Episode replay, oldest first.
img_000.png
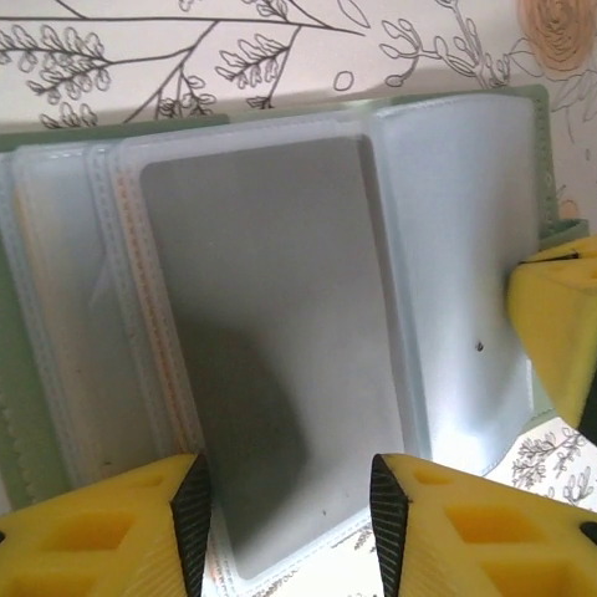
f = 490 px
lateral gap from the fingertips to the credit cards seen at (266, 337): 0.5 cm left.
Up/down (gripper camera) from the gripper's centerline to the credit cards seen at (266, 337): Up.
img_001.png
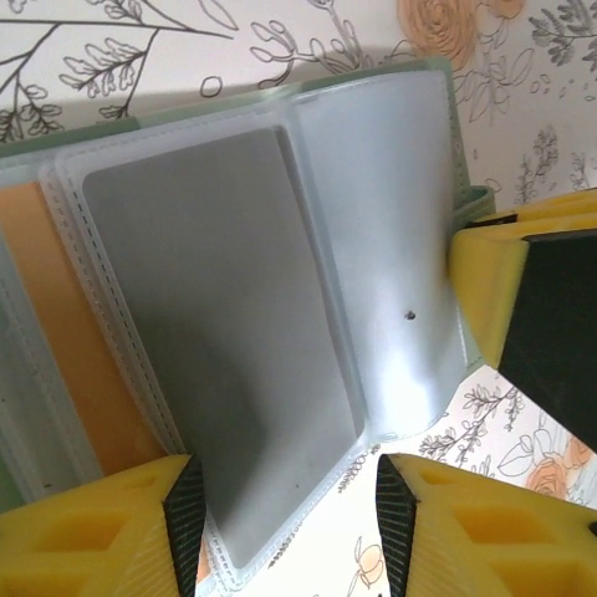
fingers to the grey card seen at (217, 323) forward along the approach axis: 2.3 cm.
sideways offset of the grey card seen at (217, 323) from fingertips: 1.6 cm left.
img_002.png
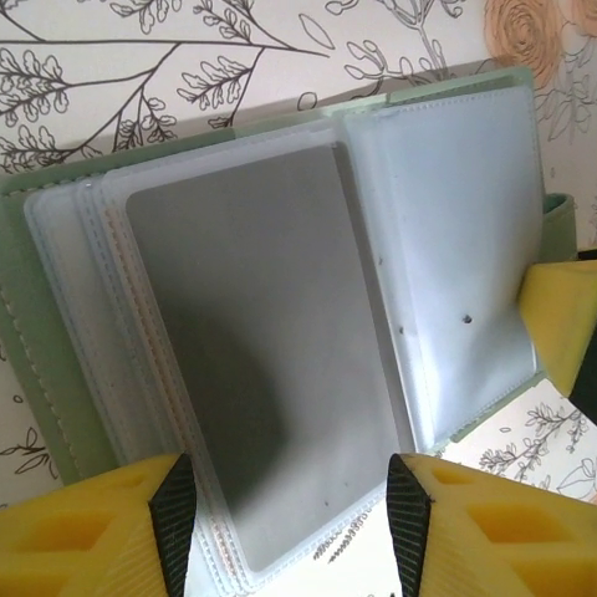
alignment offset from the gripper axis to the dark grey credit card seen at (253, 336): 0.8 cm left, 1.9 cm up.
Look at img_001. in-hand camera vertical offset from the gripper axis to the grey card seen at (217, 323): 2.1 cm up.
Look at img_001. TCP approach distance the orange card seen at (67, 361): 0.5 cm.
